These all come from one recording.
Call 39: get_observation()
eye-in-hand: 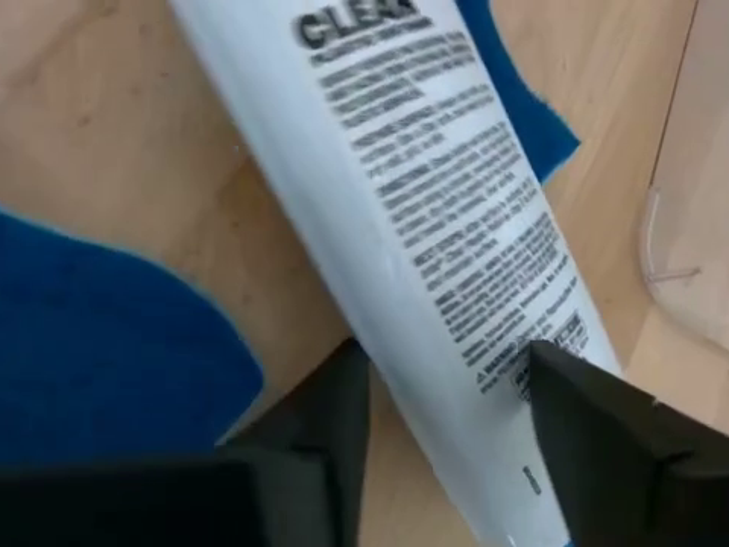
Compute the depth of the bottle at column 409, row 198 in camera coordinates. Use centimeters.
9.2 cm.
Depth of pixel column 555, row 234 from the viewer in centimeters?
11.5 cm.
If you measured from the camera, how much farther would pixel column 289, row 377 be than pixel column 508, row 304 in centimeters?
2.7 cm.
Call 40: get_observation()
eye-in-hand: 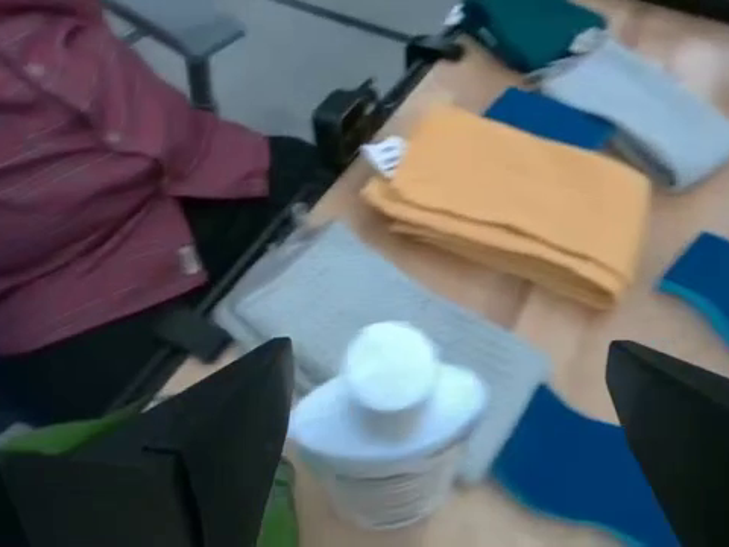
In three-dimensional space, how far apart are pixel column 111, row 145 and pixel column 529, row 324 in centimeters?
44.7 cm.
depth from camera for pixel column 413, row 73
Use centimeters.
52.2 cm.
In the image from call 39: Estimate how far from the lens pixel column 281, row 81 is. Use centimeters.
8.5 cm.
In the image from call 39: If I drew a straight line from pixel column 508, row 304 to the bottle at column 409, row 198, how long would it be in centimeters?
3.1 cm.
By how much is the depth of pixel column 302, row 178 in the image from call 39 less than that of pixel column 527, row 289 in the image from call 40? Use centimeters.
27.5 cm.
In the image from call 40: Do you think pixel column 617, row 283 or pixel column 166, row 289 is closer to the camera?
Pixel column 617, row 283.
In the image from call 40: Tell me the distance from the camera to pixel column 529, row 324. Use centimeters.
34.8 cm.
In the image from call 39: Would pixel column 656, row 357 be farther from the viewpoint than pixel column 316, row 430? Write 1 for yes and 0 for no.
1
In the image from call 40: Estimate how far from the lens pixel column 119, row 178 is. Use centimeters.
52.9 cm.
